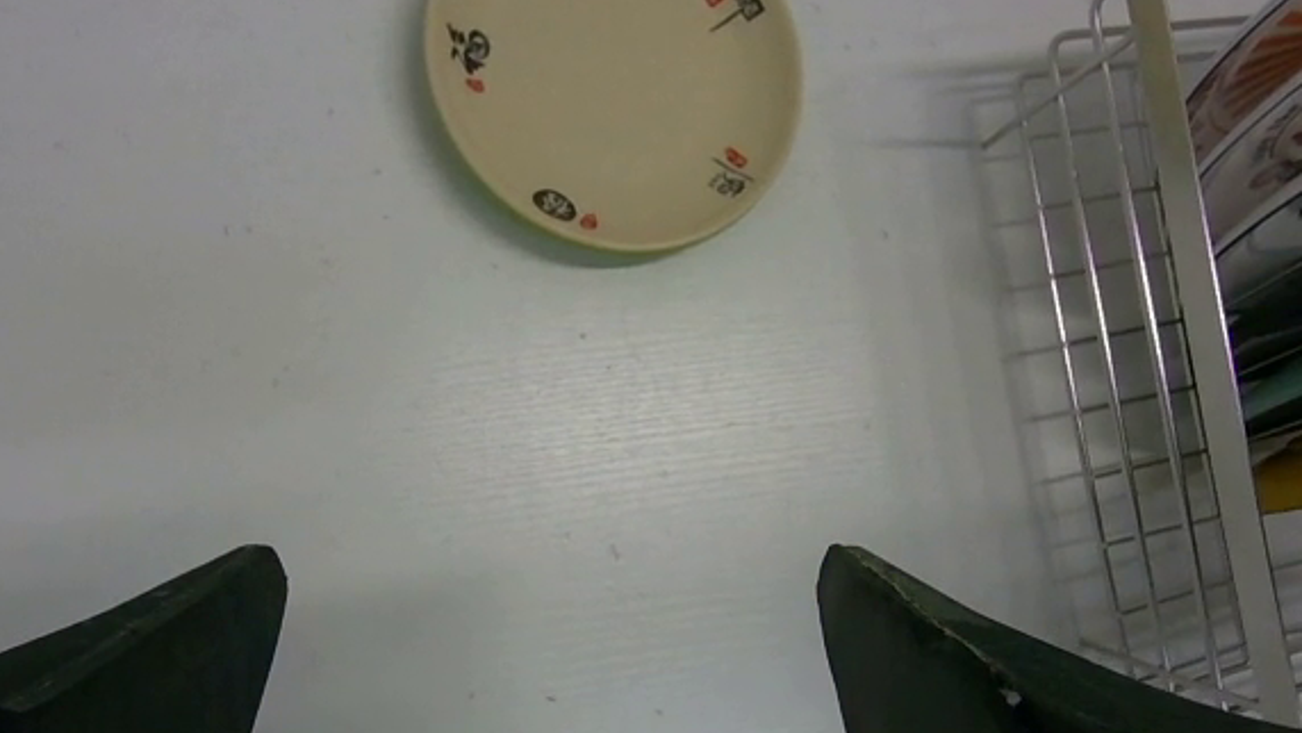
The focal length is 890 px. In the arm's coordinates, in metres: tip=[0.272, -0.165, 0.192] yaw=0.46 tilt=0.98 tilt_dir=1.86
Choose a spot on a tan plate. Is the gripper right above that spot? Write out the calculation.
Tan plate: pixel (615, 55)
Spot straight below the gripper: (447, 547)
Gap right in the image ≈ 0.065 m
Gap up in the image ≈ 0.194 m
Image right, in the arm's axes = (cos(yaw), sin(yaw)) = (cos(0.46), sin(0.46)) = (0.896, 0.444)
Image up, in the arm's axes = (-sin(yaw), cos(yaw)) = (-0.444, 0.896)
Move = gap right × image right + gap up × image up = 0.065 × (0.896, 0.444) + 0.194 × (-0.444, 0.896) = (-0.028, 0.203) m
New position = tip + move = (0.272, -0.165) + (-0.028, 0.203) = (0.244, 0.038) m
Length of the move = √((-0.028)² + 0.203²) = 0.205 m
Lined up (within 0.02 m)? 0.205 ≥ 0.02, so no
